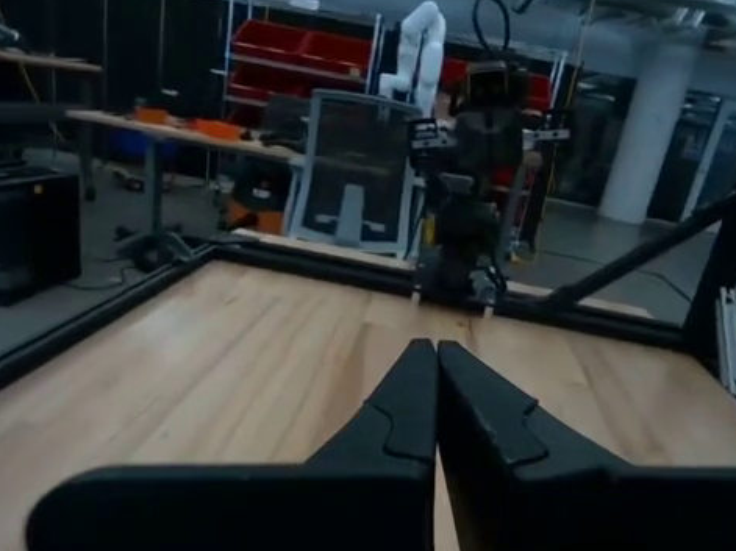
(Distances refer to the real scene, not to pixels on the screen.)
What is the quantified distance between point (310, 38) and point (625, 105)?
9.592 feet

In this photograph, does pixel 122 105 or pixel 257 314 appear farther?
pixel 122 105

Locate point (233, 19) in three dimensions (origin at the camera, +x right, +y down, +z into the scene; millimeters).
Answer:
(-1001, -1922, 3855)

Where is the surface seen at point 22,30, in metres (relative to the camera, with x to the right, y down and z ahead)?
(-2.483, -1.769, 3.794)

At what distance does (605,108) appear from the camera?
4530 mm

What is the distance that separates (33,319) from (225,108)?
6.876 ft

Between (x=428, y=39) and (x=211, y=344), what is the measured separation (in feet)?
7.326

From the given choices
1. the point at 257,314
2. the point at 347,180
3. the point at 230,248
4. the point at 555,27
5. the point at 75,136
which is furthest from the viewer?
the point at 555,27

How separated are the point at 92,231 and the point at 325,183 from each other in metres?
1.987

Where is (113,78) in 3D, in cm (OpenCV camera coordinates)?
(-186.4, -144.6, 382.6)

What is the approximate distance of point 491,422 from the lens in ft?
0.229

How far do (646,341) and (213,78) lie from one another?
378.2 cm

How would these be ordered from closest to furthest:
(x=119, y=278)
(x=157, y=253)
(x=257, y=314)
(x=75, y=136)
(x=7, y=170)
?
(x=257, y=314), (x=7, y=170), (x=119, y=278), (x=157, y=253), (x=75, y=136)

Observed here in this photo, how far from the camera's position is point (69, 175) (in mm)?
2512

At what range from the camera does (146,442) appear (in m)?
0.384

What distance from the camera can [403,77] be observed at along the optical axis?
8.022 feet

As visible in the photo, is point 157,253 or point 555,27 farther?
point 555,27

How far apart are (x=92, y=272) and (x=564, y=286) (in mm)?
2658

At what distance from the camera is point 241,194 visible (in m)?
3.078

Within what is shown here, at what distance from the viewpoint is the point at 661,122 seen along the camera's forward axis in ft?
14.706

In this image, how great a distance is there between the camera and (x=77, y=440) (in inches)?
14.77

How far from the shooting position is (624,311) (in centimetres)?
80.8

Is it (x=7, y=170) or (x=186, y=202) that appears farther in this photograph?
(x=186, y=202)
